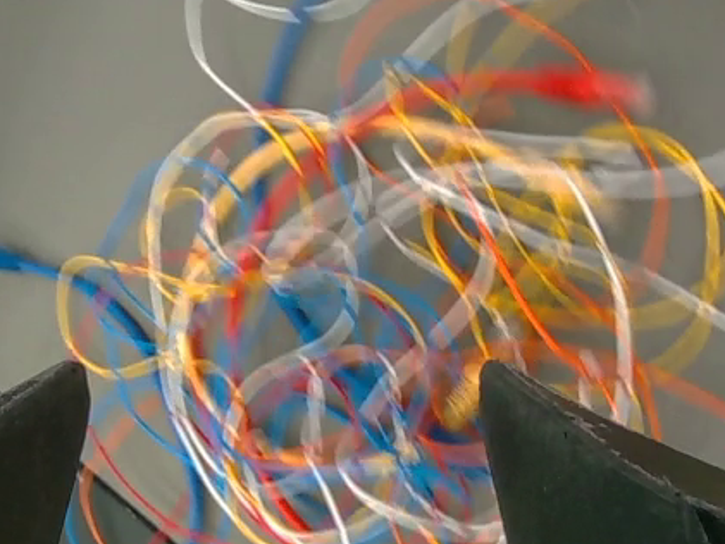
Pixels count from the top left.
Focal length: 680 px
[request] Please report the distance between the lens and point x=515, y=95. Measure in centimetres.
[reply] Close to 29.5 cm.
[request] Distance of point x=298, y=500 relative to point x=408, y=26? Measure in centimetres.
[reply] Approximately 22.6 cm.
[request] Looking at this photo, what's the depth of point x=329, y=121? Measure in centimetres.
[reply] It's roughly 32.4 cm from the lens.
